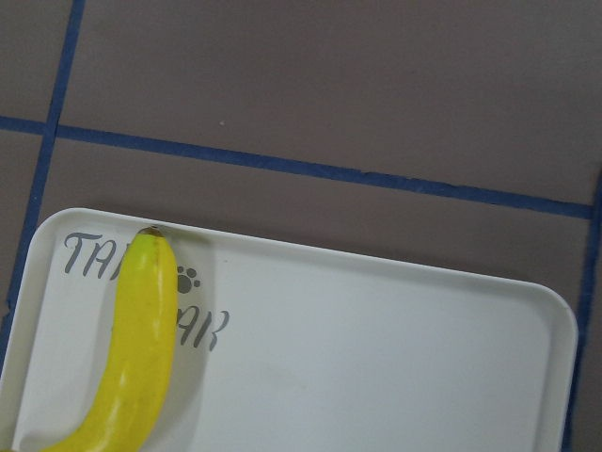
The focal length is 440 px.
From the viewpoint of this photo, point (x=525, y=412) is 29 centimetres away.
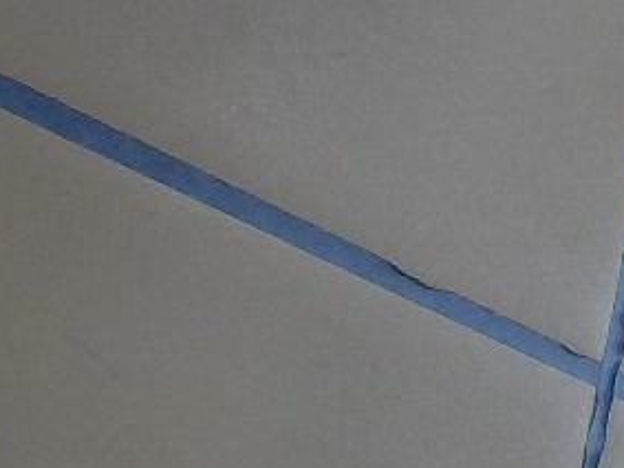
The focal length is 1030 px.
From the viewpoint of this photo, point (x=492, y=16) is 41 centimetres away.
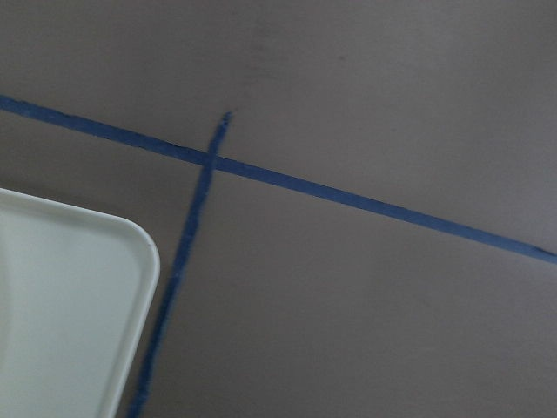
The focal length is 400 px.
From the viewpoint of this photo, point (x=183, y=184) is 29 centimetres away.
